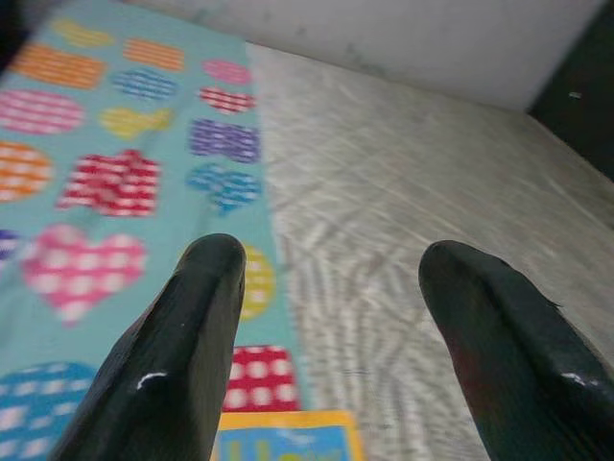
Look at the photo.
How far do you reckon the surface at <446, 269> is from the surface at <91, 297>?
a. 995 mm
b. 4770 mm
c. 2179 mm
d. 454 mm
Answer: d
Compare the surface at <348, 117> with the surface at <169, 114>: which one is closer to the camera?
a. the surface at <348, 117>
b. the surface at <169, 114>
Answer: b
For my depth test, please say which of the surface at <364, 214> and the surface at <332, 415> is the farther object.
a. the surface at <364, 214>
b. the surface at <332, 415>
Answer: a
Distance, the surface at <169, 114> to the surface at <381, 214>?
a. 469 mm
b. 324 mm
Answer: a
